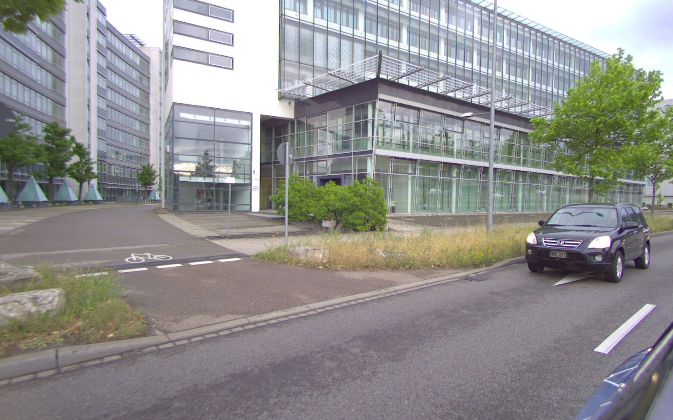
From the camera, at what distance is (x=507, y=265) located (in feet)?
31.1

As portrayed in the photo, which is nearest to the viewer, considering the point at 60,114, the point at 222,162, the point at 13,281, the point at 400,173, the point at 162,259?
the point at 13,281

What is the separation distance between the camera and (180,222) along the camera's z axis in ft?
58.7

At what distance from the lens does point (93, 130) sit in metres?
56.5

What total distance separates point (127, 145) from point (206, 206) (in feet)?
187

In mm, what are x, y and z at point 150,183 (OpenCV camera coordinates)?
(-38034, -5207, 71360)

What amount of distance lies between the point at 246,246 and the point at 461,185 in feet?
74.3

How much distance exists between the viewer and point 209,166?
28.1 meters

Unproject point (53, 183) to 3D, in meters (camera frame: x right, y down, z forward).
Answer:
(-36.89, -3.36, 45.39)

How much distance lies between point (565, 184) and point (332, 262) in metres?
40.0

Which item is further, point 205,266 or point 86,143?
point 86,143

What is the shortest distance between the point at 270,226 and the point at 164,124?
2351 cm

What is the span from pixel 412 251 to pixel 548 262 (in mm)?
2969

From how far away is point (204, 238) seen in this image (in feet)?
39.7

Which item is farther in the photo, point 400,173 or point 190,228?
point 400,173

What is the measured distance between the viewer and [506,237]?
13818mm

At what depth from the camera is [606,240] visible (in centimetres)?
744

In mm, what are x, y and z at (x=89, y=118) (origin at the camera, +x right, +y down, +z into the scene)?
(-39361, -14074, 55524)

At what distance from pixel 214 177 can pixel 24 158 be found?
18060 millimetres

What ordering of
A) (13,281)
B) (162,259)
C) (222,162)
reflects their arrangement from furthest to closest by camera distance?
(222,162) > (162,259) > (13,281)

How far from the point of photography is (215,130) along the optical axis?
1322 inches

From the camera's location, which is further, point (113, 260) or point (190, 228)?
point (190, 228)

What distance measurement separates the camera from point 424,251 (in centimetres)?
906
